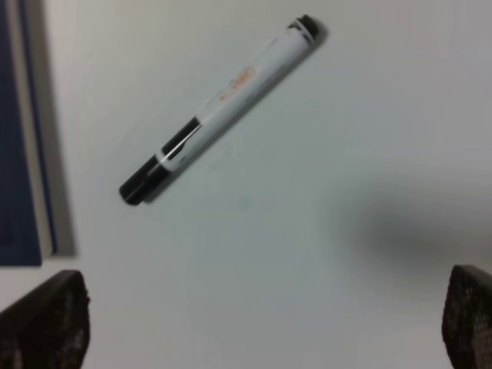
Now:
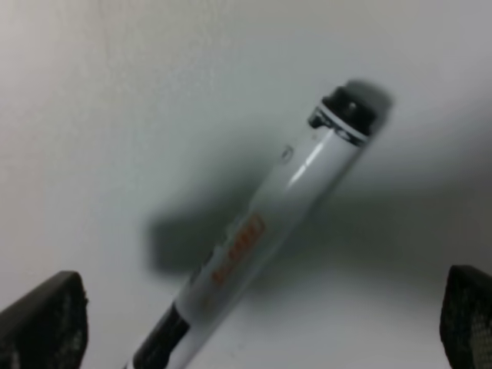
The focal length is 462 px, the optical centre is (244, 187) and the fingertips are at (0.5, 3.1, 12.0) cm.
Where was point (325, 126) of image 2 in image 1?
[295, 27]
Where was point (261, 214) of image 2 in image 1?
[254, 66]
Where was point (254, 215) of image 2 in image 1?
[249, 67]
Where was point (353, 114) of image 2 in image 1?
[309, 25]
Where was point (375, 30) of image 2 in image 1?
out of view
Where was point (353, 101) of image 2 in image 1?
[309, 20]
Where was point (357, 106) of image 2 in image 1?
[310, 22]
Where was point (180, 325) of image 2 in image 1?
[195, 124]
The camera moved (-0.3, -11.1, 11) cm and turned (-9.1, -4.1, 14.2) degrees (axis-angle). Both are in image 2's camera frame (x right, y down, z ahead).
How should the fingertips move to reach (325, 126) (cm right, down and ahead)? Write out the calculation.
Match in image 1: (295, 27)
Lens distortion: small
Without the rotation = (295, 27) rotated by (9.1, 4.1, -14.2) degrees = (280, -75)
Disparity in y = -75 - 126 = -201 px
Pixels from centre = -75 - 187 = -262 px
Depth = (focal length * move down - pixels from centre * move ahead) / disparity = (462 * (-11.1) - (-262) * 11) / (-201) = (-5128.2 - (-2882)) / (-201) = -2246.2 / (-201) = 11.2 cm
Right of the camera = (x - centre x) * depth / focal length = (325 - 244) * 11.2 / 462 = 2.0 cm
Down from the camera = (y - centre y) * depth / focal length = (126 - 187) * 11.2 / 462 = -1.5 cm
From the fingertips = (right, down, depth) - fingertips = (2.0, -1.5, 11.2) - (0.5, 3.1, 12.0) = (1.5, -4.6, -0.8) cm
If I closed now, would that point be between the fingertips? no
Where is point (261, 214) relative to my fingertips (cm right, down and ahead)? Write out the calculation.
Match in image 1: (254, 66)
Lens distortion: small
Without the rotation = (254, 66) rotated by (9.1, 4.1, -14.2) degrees = (247, -19)
Disparity in y = -19 - 214 = -233 px
Pixels from centre = -19 - 187 = -206 px
Depth = (focal length * move down - pixels from centre * move ahead) / disparity = (462 * (-11.1) - (-206) * 11) / (-233) = (-5128.2 - (-2266)) / (-233) = -2862.2 / (-233) = 12.3 cm
Right of the camera = (x - centre x) * depth / focal length = (261 - 244) * 12.3 / 462 = 0.5 cm
Down from the camera = (y - centre y) * depth / focal length = (214 - 187) * 12.3 / 462 = 0.7 cm
From the fingertips = (right, down, depth) - fingertips = (0.5, 0.7, 12.3) - (0.5, 3.1, 12.0) = (0.0, -2.4, 0.3) cm
If I closed now, would that point be between the fingertips? no
